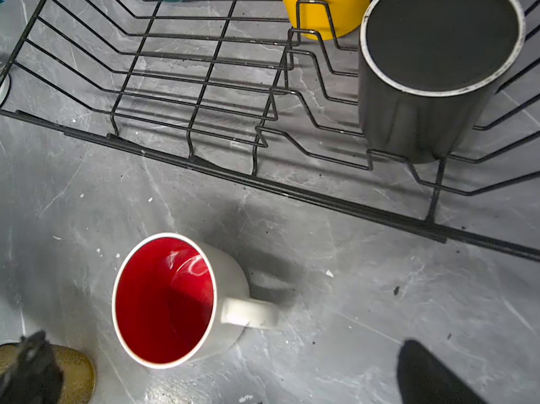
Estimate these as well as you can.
- Along the approach vector, what's the offset from the TCP to the red-inside mug at [163, 299] in cm? A rough figure will do. Tell me briefly.
- Estimated 16cm.
- need to line the fingers up with the red-inside mug at [163, 299], which way, left or right? Tell me briefly.
- It's left for the red-inside mug at [163, 299].
